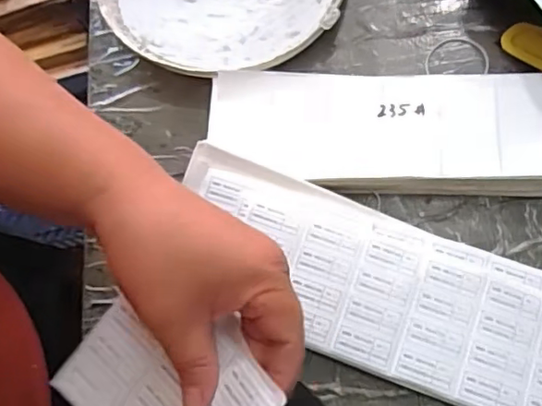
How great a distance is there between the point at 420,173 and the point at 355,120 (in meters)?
0.064

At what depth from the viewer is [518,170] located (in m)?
0.374

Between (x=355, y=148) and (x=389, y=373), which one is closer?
(x=389, y=373)

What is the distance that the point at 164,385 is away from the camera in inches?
12.63

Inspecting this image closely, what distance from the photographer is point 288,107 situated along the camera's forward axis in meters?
0.429

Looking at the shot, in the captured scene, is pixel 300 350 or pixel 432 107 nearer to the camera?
pixel 300 350

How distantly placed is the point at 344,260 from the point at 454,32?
216 millimetres

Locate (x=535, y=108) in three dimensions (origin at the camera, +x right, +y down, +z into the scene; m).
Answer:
(0.194, -0.069, 0.388)

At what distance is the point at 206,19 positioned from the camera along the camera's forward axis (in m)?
0.488

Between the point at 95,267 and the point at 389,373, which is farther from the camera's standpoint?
the point at 95,267

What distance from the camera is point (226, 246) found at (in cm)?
27.9

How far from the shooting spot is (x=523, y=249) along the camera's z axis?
0.387m

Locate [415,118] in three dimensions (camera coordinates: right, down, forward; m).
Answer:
(0.109, -0.063, 0.410)

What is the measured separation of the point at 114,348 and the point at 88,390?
0.084ft

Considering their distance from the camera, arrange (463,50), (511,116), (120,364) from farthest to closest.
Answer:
(463,50)
(511,116)
(120,364)

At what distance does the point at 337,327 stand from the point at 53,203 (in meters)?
0.189

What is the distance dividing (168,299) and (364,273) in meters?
0.148

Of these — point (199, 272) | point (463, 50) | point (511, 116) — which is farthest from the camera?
point (463, 50)

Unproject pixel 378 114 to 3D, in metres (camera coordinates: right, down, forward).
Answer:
(0.081, -0.067, 0.416)

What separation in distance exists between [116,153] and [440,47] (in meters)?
0.279

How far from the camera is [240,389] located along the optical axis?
0.286m

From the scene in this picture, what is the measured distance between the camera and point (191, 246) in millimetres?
278

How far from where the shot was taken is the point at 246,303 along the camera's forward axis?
0.281 meters
